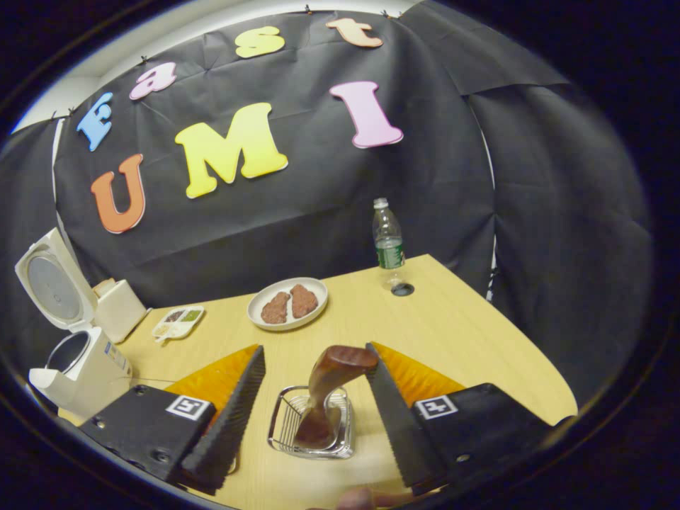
Along the camera's viewing axis, pixel 177,272 is 65.0 cm out.
Depth-wise, of pixel 505,291 and pixel 426,323, the nearer is pixel 426,323.
The direct distance between pixel 505,291 and pixel 426,323 works out to 68.9 cm.
The camera sees pixel 132,222 at a depth of 56.1 cm.
Measured from the camera, pixel 183,224 sits behind pixel 412,363 by 50.4 cm.
The depth of pixel 317,103 is 58.5 cm.
A string stretched from pixel 317,103 to pixel 177,272 would measure 81.5 cm.
